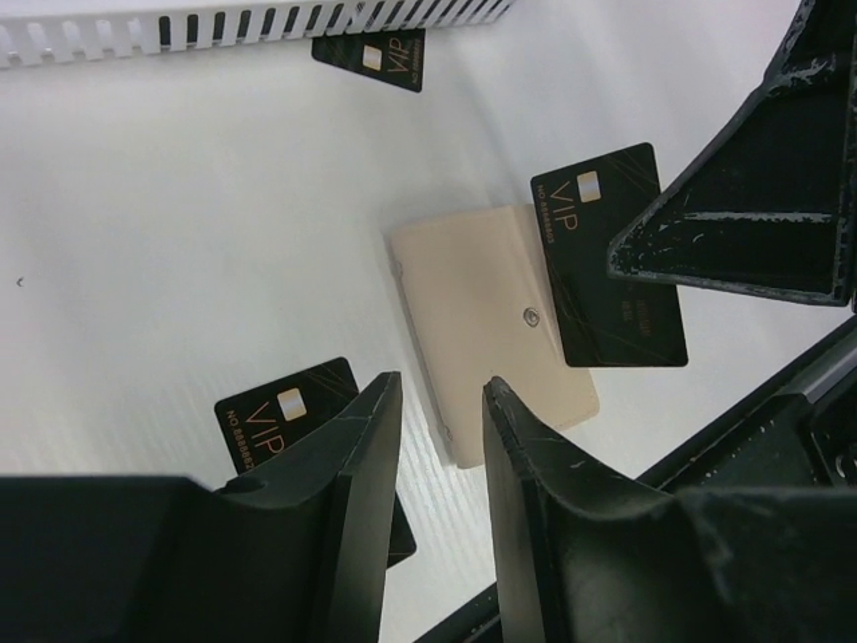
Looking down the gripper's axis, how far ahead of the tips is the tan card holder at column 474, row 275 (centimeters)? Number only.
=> 8.0
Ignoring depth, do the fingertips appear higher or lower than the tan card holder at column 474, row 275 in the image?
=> lower
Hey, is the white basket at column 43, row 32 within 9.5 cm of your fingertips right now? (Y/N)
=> N
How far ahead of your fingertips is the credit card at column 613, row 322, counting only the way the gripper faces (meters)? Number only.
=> 0.055
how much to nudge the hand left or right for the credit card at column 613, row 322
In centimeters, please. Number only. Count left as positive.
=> -7.1
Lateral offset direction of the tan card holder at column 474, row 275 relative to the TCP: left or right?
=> right
